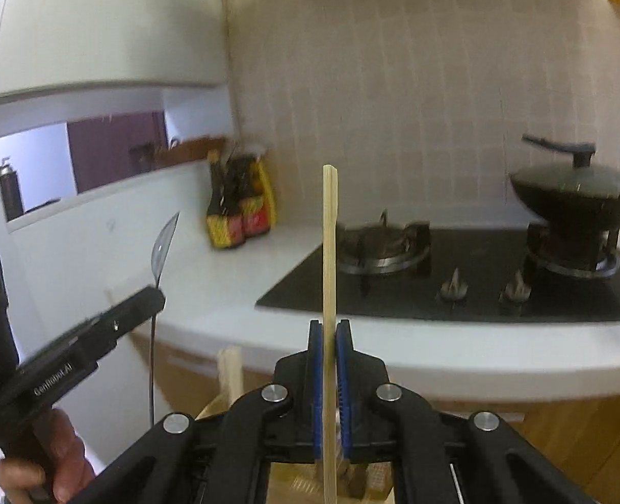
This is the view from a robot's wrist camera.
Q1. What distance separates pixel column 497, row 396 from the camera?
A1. 28.6 cm

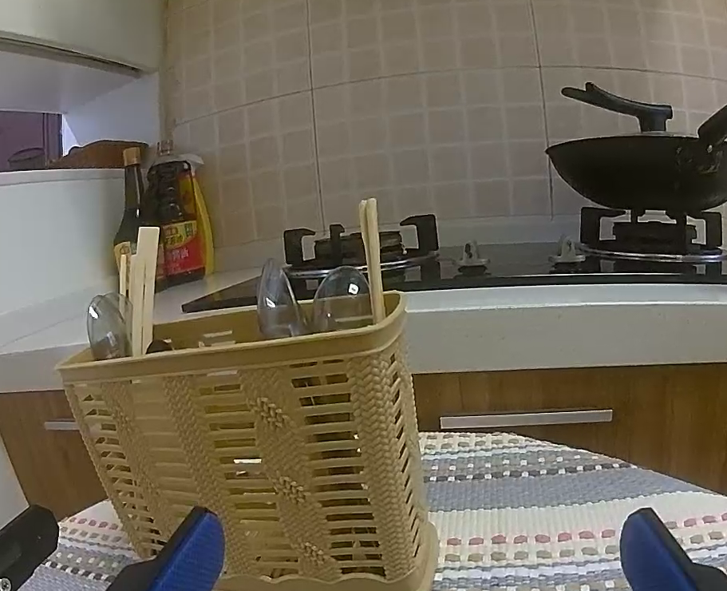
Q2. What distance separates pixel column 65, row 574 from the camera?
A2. 25.8 cm

